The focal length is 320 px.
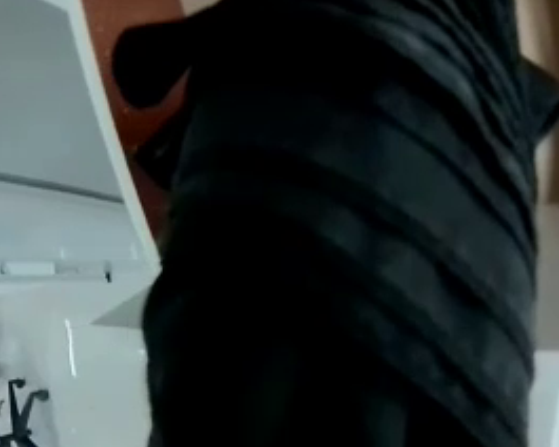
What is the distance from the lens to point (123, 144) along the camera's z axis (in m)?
0.178

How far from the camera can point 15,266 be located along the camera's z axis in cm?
75.8

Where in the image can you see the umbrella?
[349, 218]

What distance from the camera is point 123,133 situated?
0.177m

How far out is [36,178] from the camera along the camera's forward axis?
40.7cm

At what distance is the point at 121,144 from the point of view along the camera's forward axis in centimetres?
17.4

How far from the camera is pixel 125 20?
183 millimetres

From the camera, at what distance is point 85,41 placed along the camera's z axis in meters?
0.161
